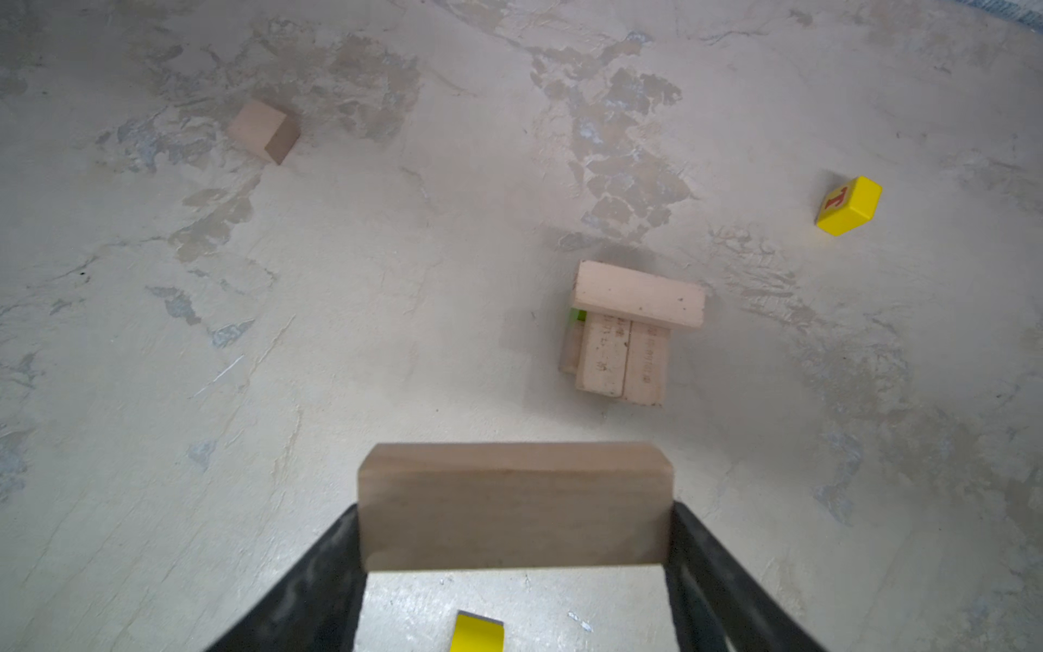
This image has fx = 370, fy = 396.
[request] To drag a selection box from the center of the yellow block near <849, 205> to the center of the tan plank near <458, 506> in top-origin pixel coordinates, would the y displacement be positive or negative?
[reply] positive
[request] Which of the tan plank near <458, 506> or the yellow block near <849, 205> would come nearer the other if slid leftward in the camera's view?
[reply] the yellow block
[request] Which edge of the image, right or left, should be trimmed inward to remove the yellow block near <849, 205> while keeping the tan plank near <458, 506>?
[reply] right
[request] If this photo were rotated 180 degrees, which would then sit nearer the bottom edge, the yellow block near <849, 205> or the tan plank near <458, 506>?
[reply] the yellow block
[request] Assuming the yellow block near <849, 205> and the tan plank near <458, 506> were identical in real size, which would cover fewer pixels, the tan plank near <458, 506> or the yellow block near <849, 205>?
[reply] the yellow block
